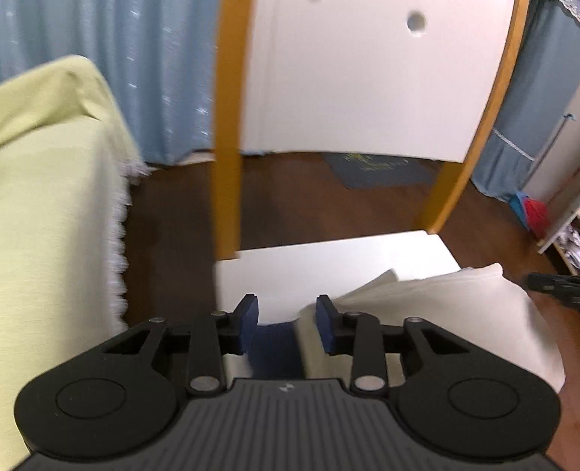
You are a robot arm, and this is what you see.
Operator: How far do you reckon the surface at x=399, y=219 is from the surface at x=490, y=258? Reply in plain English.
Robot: A straight line from the surface at x=399, y=219 to the surface at x=490, y=258 would be 51.3cm long.
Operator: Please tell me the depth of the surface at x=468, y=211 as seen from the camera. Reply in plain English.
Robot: The surface at x=468, y=211 has a depth from the camera of 126.2cm.
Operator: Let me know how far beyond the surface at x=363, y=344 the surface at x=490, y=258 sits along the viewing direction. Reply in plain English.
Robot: Measured from the camera, the surface at x=490, y=258 sits behind the surface at x=363, y=344 by 99.0cm.
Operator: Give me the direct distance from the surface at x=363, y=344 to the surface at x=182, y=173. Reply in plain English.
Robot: In the real scene, the surface at x=363, y=344 and the surface at x=182, y=173 are separated by 113.6cm, point to point.
